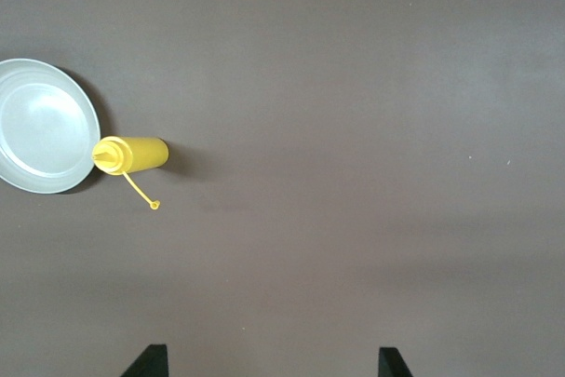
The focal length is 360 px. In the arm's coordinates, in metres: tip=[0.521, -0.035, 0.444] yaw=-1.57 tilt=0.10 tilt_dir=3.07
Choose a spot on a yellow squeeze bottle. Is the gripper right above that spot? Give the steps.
Yellow squeeze bottle: at (118, 156)
Spot straight below the gripper: (292, 203)
Offset right in the picture ~ -0.206 m
Offset up in the picture ~ 0.083 m
Picture right, in the arm's axes = (cos(yaw), sin(yaw)) = (cos(-1.57), sin(-1.57)) = (0.001, -1.000)
Picture up, in the arm's axes = (-sin(yaw), cos(yaw)) = (1.000, 0.001)
Move = offset right * picture right + offset up * picture up = -0.206 * (0.001, -1.000) + 0.083 * (1.000, 0.001) = (0.083, 0.206) m
Goal = tip + move = (0.521, -0.035) + (0.083, 0.206) = (0.604, 0.171) m
Distance to move = sqrt(0.083**2 + 0.206**2) = 0.222 m
Lined up (within 0.02 m)? 0.222 >= 0.02, so no
